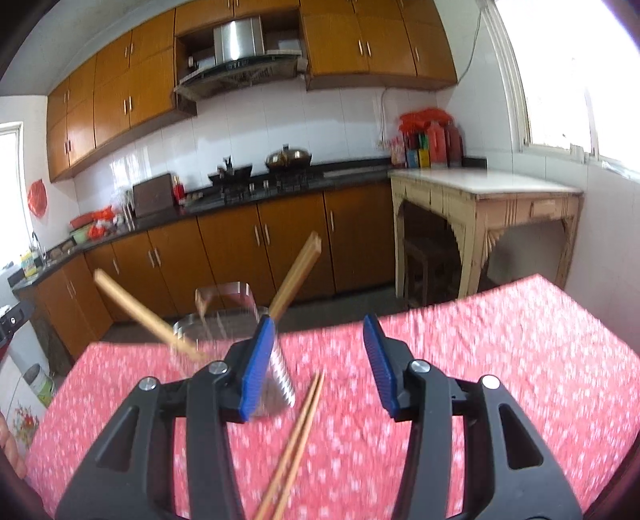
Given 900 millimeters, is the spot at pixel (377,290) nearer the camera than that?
nope
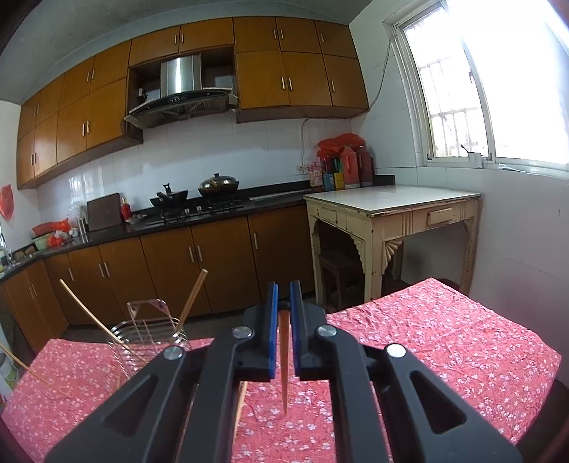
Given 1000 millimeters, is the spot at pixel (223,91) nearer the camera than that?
nope
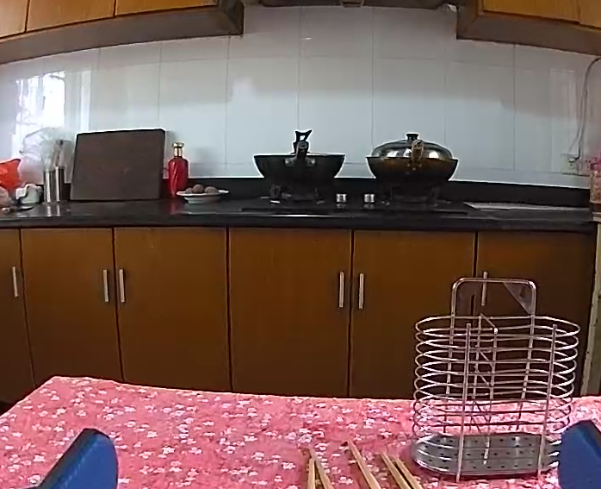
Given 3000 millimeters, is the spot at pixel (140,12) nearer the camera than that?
yep
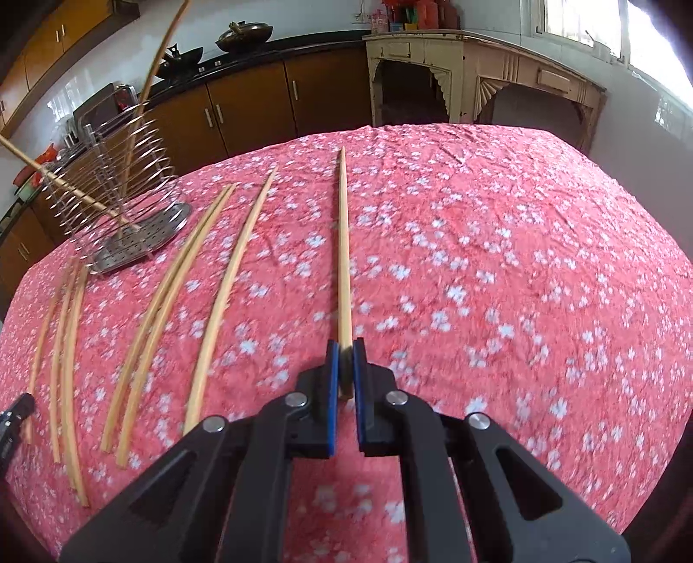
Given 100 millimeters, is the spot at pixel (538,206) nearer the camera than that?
nope
